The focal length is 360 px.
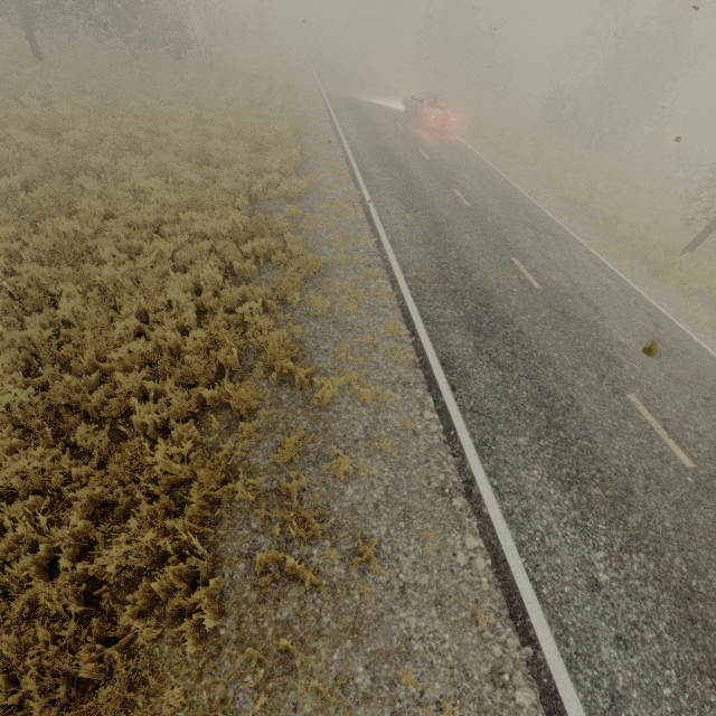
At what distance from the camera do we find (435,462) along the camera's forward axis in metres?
5.39

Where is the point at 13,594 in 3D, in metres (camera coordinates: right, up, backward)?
(-3.38, -2.33, -3.52)

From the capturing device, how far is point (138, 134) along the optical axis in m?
12.3

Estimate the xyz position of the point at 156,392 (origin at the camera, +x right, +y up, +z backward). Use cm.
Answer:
(-315, -53, -558)

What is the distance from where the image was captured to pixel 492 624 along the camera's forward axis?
4.02m

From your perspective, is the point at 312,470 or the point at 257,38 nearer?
the point at 312,470

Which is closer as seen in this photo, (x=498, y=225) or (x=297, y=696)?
(x=297, y=696)

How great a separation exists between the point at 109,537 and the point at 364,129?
19985 millimetres

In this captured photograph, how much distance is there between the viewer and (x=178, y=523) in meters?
4.05

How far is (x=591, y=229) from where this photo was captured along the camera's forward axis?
45.1 feet

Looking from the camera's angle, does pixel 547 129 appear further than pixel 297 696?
Yes

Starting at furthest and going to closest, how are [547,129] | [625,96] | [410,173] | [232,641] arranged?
[547,129], [625,96], [410,173], [232,641]

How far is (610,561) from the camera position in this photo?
14.9 ft

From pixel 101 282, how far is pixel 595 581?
9014 millimetres

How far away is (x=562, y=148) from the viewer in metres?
22.6

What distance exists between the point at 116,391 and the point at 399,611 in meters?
4.72

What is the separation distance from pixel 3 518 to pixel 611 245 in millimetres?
16697

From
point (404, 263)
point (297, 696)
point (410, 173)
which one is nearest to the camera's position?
point (297, 696)

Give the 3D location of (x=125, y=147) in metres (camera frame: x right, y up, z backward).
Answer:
(-7.55, 6.86, -11.65)

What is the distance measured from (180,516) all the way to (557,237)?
13.2m

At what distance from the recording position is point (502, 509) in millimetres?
4867

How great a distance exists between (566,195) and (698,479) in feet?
46.5

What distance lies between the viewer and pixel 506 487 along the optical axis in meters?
5.10
